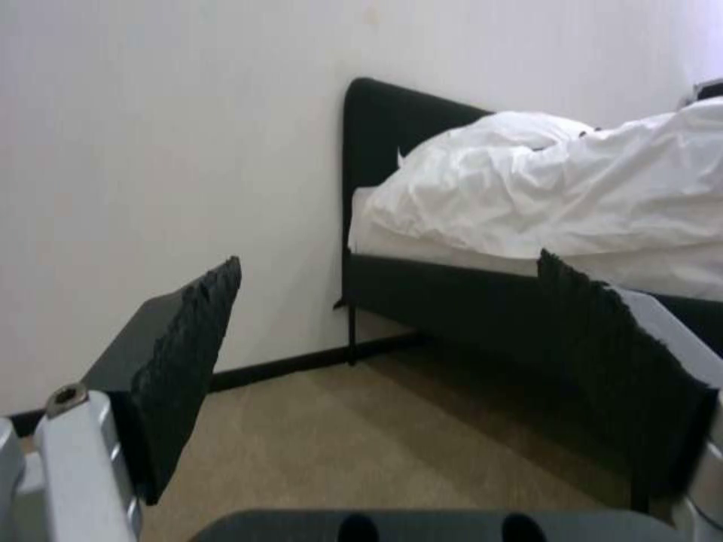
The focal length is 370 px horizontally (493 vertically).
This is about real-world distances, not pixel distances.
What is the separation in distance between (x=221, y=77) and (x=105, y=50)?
0.285m

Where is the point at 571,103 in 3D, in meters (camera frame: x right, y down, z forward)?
(1.226, -0.745, 2.153)

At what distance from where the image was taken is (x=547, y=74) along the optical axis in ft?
6.599

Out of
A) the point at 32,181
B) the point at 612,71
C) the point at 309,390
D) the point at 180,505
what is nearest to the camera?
the point at 180,505

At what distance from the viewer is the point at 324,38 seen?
4.115 ft

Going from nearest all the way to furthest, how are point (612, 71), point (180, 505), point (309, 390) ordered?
point (180, 505) < point (309, 390) < point (612, 71)

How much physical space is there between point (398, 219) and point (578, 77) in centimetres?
182.7

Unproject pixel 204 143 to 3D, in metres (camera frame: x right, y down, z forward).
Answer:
(-0.467, -0.283, 1.071)

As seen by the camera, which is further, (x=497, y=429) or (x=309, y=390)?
(x=309, y=390)

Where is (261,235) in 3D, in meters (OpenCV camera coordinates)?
(-0.329, -0.088, 1.185)

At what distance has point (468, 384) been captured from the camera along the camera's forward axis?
3.854 feet

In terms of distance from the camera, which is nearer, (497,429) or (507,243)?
(507,243)

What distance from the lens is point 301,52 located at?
121.5 cm

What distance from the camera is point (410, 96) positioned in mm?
1408

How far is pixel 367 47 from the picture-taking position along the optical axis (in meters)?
1.347

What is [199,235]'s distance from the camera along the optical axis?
42.29 inches

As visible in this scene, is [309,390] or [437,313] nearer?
[437,313]

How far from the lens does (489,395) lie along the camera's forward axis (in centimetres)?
109.4

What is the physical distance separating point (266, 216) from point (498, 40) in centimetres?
130.7

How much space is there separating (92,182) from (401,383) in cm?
95.7

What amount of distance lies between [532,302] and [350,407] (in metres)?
0.539

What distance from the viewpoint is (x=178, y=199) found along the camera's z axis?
103.9 cm

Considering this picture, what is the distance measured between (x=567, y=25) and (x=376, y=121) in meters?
1.443
